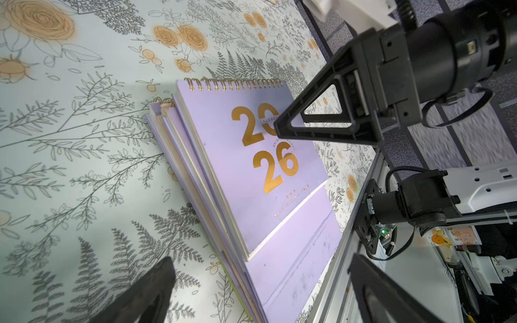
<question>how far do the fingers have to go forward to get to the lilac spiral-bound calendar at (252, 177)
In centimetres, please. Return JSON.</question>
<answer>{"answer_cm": 7.2}</answer>
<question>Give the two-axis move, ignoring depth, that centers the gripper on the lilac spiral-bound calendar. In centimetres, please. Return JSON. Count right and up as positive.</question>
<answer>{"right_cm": -0.8, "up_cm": 0.4}</answer>
